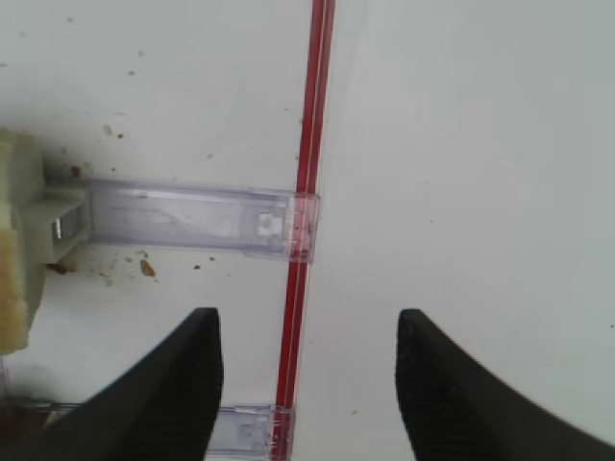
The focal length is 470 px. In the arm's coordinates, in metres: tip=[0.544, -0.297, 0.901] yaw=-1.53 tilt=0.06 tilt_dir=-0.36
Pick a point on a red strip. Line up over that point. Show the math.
Red strip: at (306, 168)
Spot straight below the gripper: (302, 197)
Gap right in the picture ~ 0.002 m
Gap up in the picture ~ 0.015 m
Picture right, in the arm's axes = (cos(yaw), sin(yaw)) = (cos(-1.53), sin(-1.53)) = (0.041, -0.999)
Picture up, in the arm's axes = (-sin(yaw), cos(yaw)) = (0.999, 0.041)
Move = gap right * picture right + gap up * picture up = 0.002 * (0.041, -0.999) + 0.015 * (0.999, 0.041) = (0.015, -0.001) m
New position = tip + move = (0.544, -0.297) + (0.015, -0.001) = (0.559, -0.298) m
Length of the move = sqrt(0.015**2 + (-0.001)**2) = 0.015 m
Already lined up (within 0.02 m)? 0.015 < 0.02, so yes
